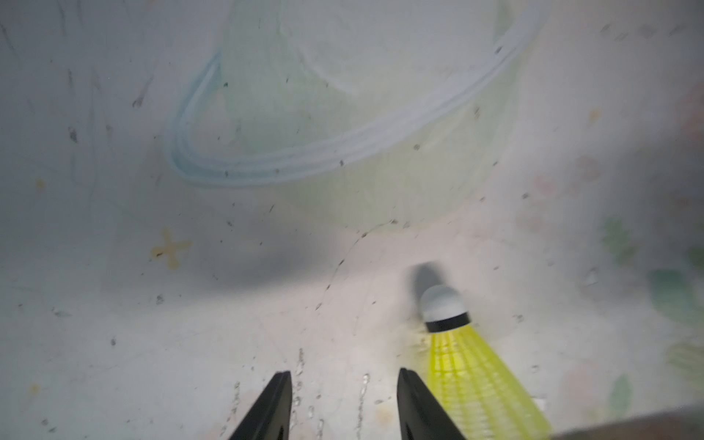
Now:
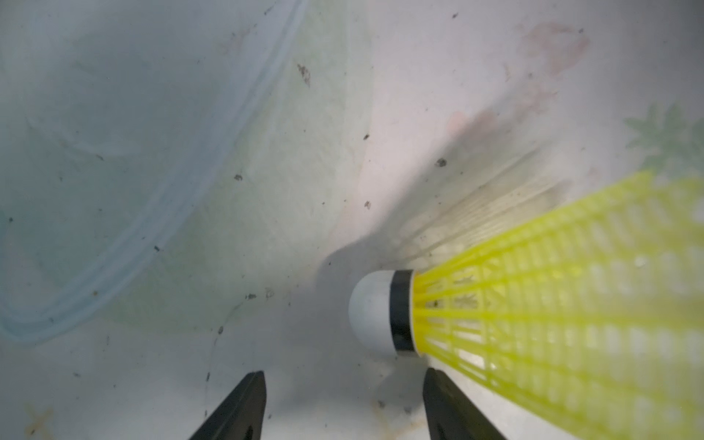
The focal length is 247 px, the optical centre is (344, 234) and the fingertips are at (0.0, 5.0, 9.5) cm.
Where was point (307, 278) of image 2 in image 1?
[433, 225]
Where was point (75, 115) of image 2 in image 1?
[321, 50]
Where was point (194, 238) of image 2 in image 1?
[371, 168]
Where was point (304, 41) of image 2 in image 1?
[483, 96]
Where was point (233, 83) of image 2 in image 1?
[436, 93]
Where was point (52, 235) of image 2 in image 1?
[261, 115]
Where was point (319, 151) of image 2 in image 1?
[468, 157]
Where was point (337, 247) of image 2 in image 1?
[457, 215]
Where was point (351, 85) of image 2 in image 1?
[498, 132]
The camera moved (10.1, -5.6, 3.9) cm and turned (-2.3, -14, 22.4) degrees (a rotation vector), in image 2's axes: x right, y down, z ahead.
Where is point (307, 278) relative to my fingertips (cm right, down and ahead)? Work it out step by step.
Match in image 1: (433, 225)
Lens distortion: small
Corrected for the turn = (433, 225) rotated by (2.3, 14, -22.4) degrees = (494, 163)
Shift in x = 494 - 307 = 187 px
Pixels from centre = 494 - 344 = 150 px
Depth = (focal length * move right - pixels from centre * move ahead) / shift = (247 * 10.1 - 150 * 3.9) / 187 = (2494.7 - 585) / 187 = 1909.7 / 187 = 10.2 cm
Right of the camera = (x - centre x) * depth / focal length = (307 - 344) * 10.2 / 247 = -1.5 cm
Down from the camera = (y - centre y) * depth / focal length = (278 - 234) * 10.2 / 247 = 1.8 cm
From the fingertips = (right, down, depth) - fingertips = (-1.5, 1.8, 10.2) - (0.0, 5.0, 9.5) = (-1.5, -3.2, 0.7) cm
Between the fingers? no
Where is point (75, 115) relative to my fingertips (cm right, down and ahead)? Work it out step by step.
Match in image 1: (321, 50)
Lens distortion: small
Corrected for the turn = (321, 50) rotated by (2.3, 14, -22.4) degrees = (309, 51)
Shift in x = 309 - 75 = 234 px
Pixels from centre = 309 - 344 = -35 px
Depth = (focal length * move right - pixels from centre * move ahead) / shift = (247 * 10.1 - (-35) * 3.9) / 234 = (2494.7 - (-136.5)) / 234 = 2631.2 / 234 = 11.2 cm
Right of the camera ~ -12.2 cm
Down from the camera ~ -5.1 cm
From the fingertips = (right, down, depth) - fingertips = (-12.2, -5.1, 11.2) - (0.0, 5.0, 9.5) = (-12.2, -10.1, 1.7) cm
Between the fingers? no
